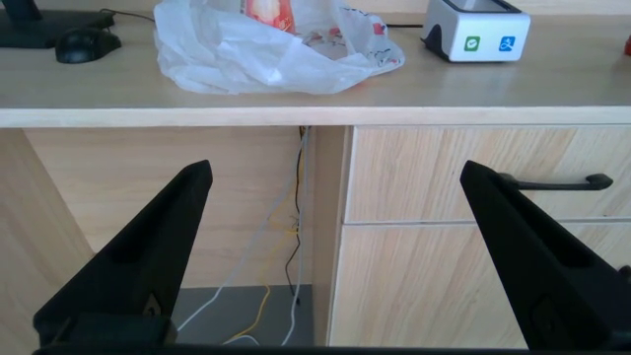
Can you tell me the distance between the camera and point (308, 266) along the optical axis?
1.133m

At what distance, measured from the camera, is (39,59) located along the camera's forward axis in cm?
42.1

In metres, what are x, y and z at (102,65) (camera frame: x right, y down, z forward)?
(-0.265, -0.148, 0.405)

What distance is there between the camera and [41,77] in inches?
14.60

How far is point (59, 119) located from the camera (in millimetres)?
319

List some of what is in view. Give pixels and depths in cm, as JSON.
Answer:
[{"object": "counter", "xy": [325, 104], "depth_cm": 32.2}]

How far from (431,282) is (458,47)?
0.361 m

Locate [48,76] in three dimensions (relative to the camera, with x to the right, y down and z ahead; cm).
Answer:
(-30.7, -12.4, 37.4)

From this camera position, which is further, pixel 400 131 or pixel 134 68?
pixel 134 68

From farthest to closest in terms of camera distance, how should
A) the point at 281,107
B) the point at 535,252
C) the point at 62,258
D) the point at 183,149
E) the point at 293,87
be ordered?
1. the point at 62,258
2. the point at 183,149
3. the point at 281,107
4. the point at 293,87
5. the point at 535,252

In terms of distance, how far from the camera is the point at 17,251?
822 millimetres

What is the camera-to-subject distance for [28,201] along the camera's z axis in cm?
82.5

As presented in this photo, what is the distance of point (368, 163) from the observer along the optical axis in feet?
1.209

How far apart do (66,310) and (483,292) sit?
63.1cm

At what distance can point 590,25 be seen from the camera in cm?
60.8

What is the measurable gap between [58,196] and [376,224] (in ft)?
3.099

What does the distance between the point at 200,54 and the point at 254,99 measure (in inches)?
2.69

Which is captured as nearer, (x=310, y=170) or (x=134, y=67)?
(x=134, y=67)
